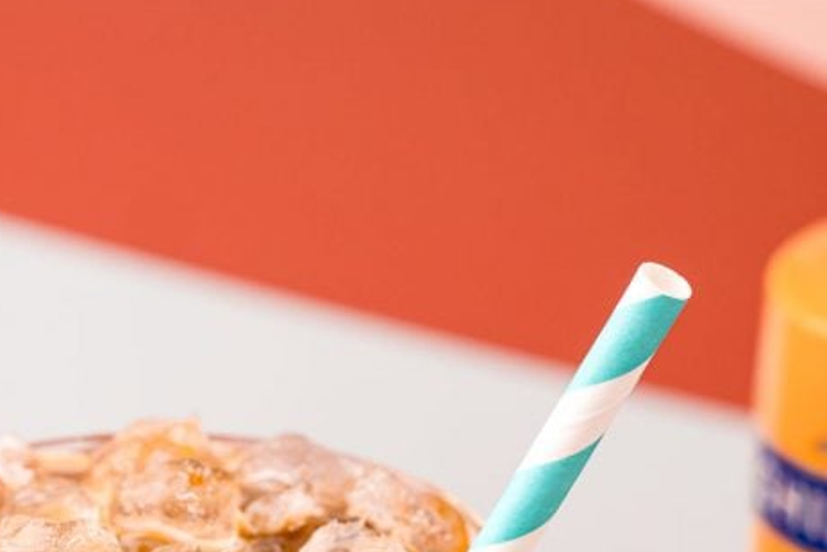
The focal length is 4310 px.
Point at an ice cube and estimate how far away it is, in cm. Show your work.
Position in the image: (168, 485)
Edges: (102, 451), (234, 520)
Size in pixels = √((234 - 102)² + (520 - 451)²) = 149 px
Real size ≈ 1.7 cm
Distance from the camera = focal length · real size / size in pixels = 4310 · 1.7 / 149 = 49.2 cm
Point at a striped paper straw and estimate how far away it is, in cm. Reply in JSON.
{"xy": [561, 452], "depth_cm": 46.1}
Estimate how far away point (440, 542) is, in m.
0.49
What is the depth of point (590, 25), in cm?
79.1
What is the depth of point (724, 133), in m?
0.80
